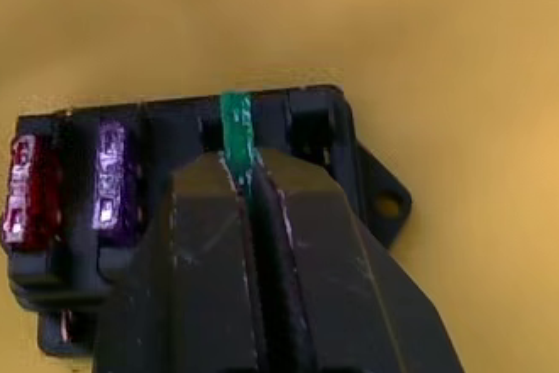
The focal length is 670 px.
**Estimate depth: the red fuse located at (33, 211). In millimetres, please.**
about 121 mm

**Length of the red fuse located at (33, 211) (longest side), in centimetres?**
about 2.2 cm

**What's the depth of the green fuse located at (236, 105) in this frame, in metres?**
about 0.114 m

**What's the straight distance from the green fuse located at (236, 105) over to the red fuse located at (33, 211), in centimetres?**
about 4.2 cm

